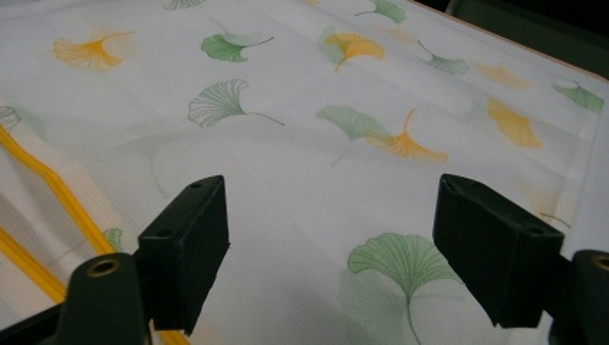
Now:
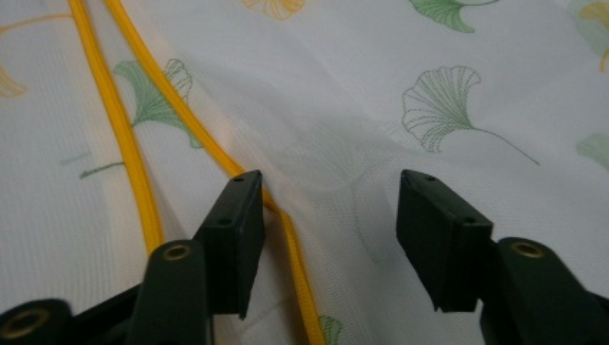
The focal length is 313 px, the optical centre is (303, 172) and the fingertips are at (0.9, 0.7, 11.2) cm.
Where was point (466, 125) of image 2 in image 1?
[238, 112]
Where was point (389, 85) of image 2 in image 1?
[180, 97]
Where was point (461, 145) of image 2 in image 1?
[232, 123]
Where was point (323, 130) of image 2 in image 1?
[130, 130]
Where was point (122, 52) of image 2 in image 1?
out of view
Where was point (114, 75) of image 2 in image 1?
out of view
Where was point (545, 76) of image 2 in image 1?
[297, 79]
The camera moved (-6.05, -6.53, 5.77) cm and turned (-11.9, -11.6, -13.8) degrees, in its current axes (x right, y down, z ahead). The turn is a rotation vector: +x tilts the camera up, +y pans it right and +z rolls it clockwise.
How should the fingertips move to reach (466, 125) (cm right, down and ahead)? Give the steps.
In image 1: (238, 112)
Lens distortion: small
With the camera's turn undone = (238, 112) rotated by (11.9, 11.6, 13.8) degrees = (325, 36)
Shift in x = 325 - 466 = -141 px
Pixels from centre = 325 - 303 = 22 px
Depth = (focal length × move right - pixels from centre × move ahead) / shift = (313 × (-6.05) - 22 × 5.77) / (-141) = (-1893.65 - 126.94) / (-141) = -2020.59 / (-141) = 14.3 cm
Right of the camera = (x - centre x) × depth / focal length = (466 - 303) × 14.3 / 313 = 7.4 cm
Down from the camera = (y - centre y) × depth / focal length = (125 - 172) × 14.3 / 313 = -2.1 cm
Offset = (right, down, depth) - fingertips = (7.4, -2.1, 14.3) - (0.9, 0.7, 11.2) = (6.5, -2.8, 3.1) cm
Between the fingers? no
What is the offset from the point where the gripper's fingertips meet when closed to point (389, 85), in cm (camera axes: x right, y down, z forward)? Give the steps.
In image 1: (180, 97)
Lens distortion: small
With the camera's turn undone = (180, 97) rotated by (11.9, 11.6, 13.8) degrees = (271, 9)
Shift in x = 271 - 389 = -118 px
Pixels from centre = 271 - 303 = -32 px
Depth = (focal length × move right - pixels from centre × move ahead) / shift = (313 × (-6.05) - (-32) × 5.77) / (-118) = (-1893.65 - (-184.64)) / (-118) = -1709.01 / (-118) = 14.5 cm
Right of the camera = (x - centre x) × depth / focal length = (389 - 303) × 14.5 / 313 = 4.0 cm
Down from the camera = (y - centre y) × depth / focal length = (85 - 172) × 14.5 / 313 = -4.0 cm
Offset = (right, down, depth) - fingertips = (4.0, -4.0, 14.5) - (0.9, 0.7, 11.2) = (3.1, -4.7, 3.3) cm
Between the fingers? no
